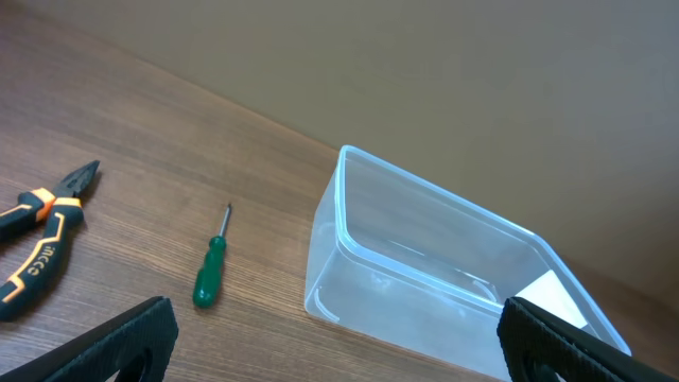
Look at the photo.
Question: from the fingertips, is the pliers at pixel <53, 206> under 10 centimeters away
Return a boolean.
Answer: False

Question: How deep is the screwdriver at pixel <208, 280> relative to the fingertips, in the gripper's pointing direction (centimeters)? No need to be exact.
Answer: That'd be 14 centimeters.

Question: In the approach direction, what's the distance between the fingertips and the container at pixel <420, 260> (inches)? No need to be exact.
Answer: Around 11 inches forward.

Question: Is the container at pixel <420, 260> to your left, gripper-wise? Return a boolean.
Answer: False

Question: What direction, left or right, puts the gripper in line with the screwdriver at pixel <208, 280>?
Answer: Easy: left.

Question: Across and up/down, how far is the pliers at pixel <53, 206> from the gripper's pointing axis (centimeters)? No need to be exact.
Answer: The gripper should go 22 centimeters left and 5 centimeters down.

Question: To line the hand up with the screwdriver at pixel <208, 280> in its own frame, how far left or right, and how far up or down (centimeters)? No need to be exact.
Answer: It's 10 centimeters left and 11 centimeters down.

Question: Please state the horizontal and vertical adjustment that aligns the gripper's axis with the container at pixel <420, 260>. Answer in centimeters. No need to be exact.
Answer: It's 10 centimeters right and 20 centimeters down.

